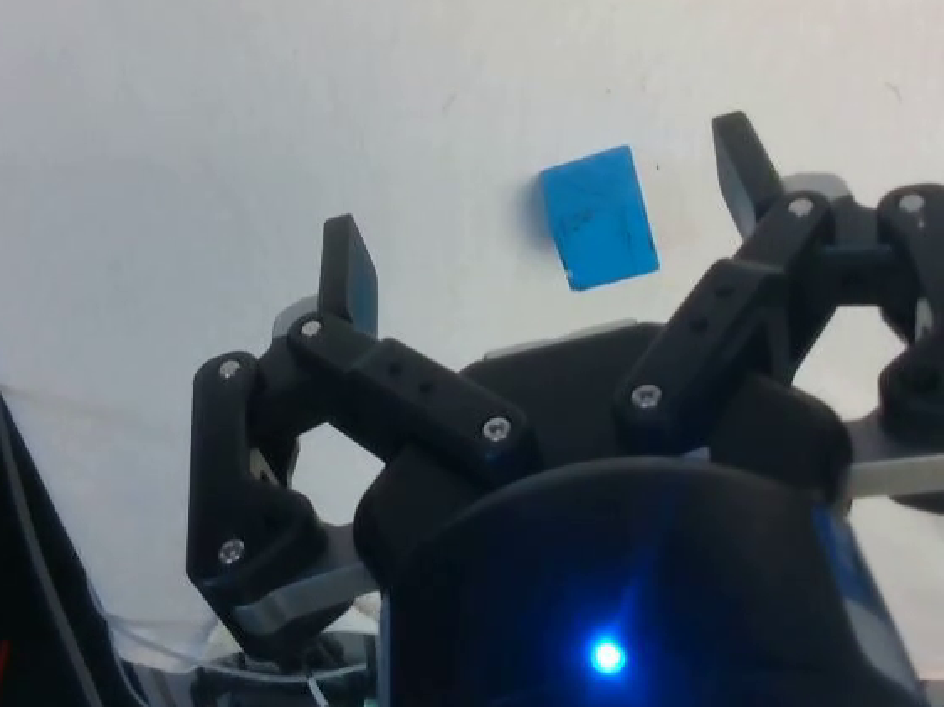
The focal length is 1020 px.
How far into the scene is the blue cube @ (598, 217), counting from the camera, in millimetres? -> That's 526mm.
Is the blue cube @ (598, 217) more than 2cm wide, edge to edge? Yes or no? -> Yes
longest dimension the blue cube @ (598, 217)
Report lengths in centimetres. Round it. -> I'd guess 7cm.
